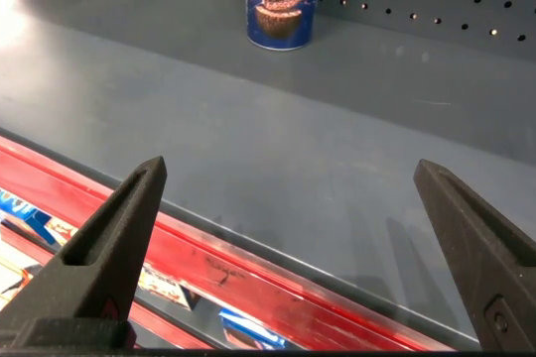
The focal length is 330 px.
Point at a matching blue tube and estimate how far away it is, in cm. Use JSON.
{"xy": [279, 23], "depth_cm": 28.7}
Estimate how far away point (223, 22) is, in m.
0.31
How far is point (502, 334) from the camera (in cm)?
7.8
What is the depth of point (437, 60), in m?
0.27
